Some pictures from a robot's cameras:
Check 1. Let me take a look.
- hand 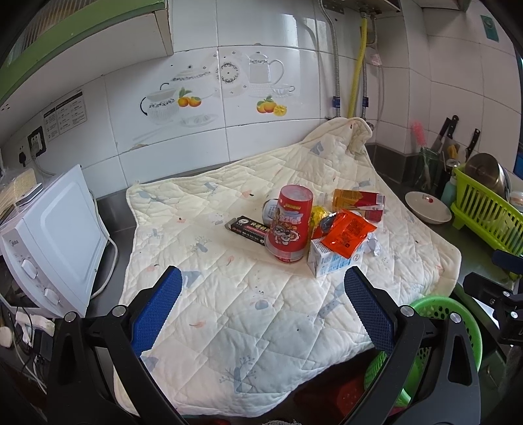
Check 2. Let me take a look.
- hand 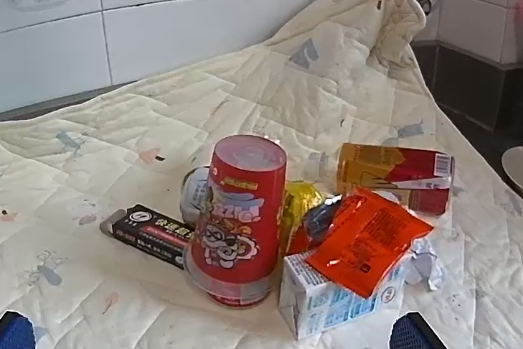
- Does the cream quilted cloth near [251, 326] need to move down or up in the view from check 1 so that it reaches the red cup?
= up
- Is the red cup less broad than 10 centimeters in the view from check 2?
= Yes.
